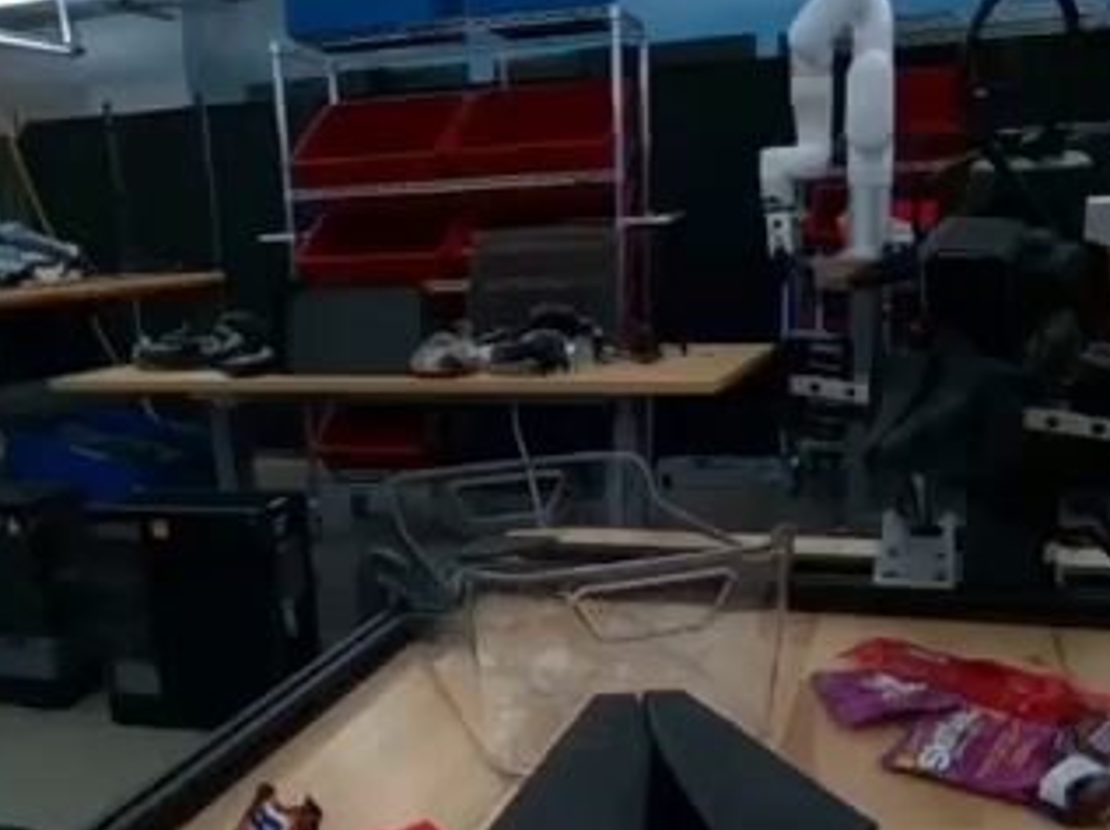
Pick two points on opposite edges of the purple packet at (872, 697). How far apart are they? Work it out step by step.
Real size ≈ 6.4 cm
Opposite edges: (822, 702), (945, 692)
Apparent size = √((945 − 822)² + (702 − 692)²) = 123 px
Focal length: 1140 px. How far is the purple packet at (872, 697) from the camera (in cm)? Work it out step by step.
Distance = focal length × real size ÷ apparent size = 1140 × 6.4 ÷ 123 = 59.3 cm
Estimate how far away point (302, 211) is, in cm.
403.1
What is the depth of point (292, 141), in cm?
417.3
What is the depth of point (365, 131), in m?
3.800
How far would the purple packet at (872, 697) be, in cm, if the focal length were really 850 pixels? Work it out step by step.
Distance = focal length × real size ÷ apparent size = 850 × 6.4 ÷ 123 = 44.2 cm
